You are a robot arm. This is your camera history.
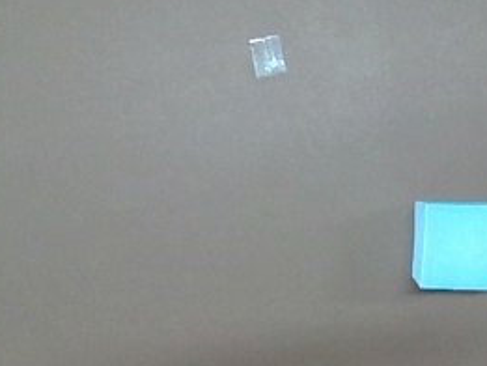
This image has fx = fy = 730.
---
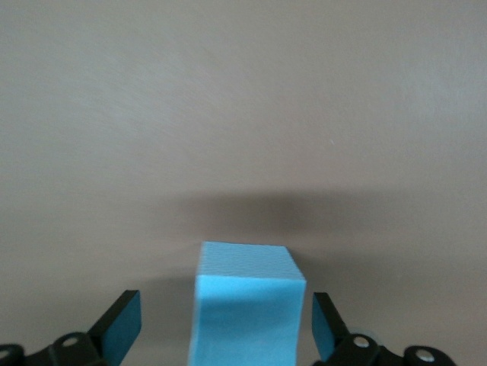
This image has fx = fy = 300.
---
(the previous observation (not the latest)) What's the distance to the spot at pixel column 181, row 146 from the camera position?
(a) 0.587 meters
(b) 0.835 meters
a
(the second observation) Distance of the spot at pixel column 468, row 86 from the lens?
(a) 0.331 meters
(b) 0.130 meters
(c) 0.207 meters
c
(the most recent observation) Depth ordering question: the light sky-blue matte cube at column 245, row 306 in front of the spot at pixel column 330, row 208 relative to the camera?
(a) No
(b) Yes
b
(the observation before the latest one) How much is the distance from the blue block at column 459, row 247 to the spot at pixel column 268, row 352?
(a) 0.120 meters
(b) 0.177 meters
b
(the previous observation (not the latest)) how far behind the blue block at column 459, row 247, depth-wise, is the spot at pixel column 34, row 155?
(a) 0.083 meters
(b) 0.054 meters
a
